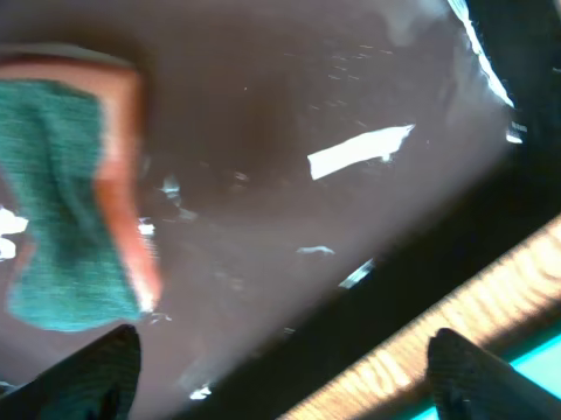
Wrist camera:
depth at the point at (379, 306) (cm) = 16.7
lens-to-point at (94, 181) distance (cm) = 13.4
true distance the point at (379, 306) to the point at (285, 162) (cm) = 7.6
